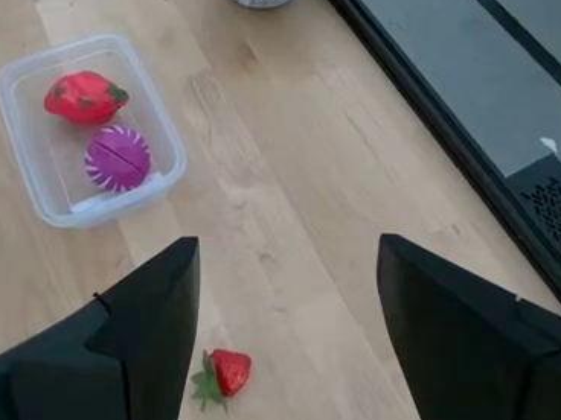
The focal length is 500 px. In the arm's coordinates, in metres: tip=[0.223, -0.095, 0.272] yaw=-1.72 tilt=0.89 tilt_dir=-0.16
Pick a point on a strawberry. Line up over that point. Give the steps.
Strawberry: at (226, 373)
Going straight down, the gripper lands at: (249, 399)
Offset right in the image: about -0.016 m
Offset up in the image: about 0.014 m
Image right, in the arm's axes = (cos(yaw), sin(yaw)) = (cos(-1.72), sin(-1.72)) = (-0.149, -0.989)
Image up, in the arm's axes = (-sin(yaw), cos(yaw)) = (0.989, -0.149)
Move = offset right * image right + offset up * image up = -0.016 * (-0.149, -0.989) + 0.014 * (0.989, -0.149) = (0.016, 0.014) m
Goal = tip + move = (0.223, -0.095) + (0.016, 0.014) = (0.239, -0.081) m
Length of the move = sqrt(0.016^2 + 0.014^2) = 0.021 m
Lined up already (within 0.02 m)? 0.021 >= 0.02, so no
